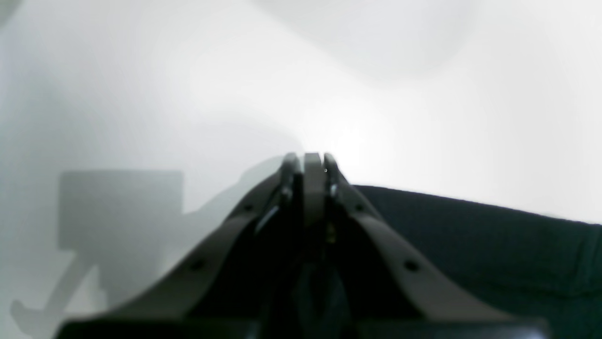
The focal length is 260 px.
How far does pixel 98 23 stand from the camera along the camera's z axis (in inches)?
4.39

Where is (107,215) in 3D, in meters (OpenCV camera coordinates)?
(-0.088, 0.019, 0.113)

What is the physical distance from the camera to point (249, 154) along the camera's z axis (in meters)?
0.119

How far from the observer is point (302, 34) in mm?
122

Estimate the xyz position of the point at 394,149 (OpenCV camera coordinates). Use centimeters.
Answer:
(4.4, -1.1, 12.7)

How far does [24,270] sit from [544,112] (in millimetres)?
264

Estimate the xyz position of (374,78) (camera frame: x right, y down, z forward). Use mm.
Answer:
(34, -46, 126)

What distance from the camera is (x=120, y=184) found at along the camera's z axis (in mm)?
113

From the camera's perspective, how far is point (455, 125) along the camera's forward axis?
0.429ft

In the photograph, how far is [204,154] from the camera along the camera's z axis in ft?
0.382

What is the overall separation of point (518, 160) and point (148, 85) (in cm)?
18.8

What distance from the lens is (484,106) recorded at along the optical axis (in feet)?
0.435

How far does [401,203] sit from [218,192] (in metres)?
0.090

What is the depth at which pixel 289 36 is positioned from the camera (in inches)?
4.77

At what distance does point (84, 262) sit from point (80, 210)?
0.076 ft

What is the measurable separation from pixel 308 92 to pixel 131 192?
0.092 m

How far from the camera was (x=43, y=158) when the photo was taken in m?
0.109

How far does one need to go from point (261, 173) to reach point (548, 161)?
153 millimetres
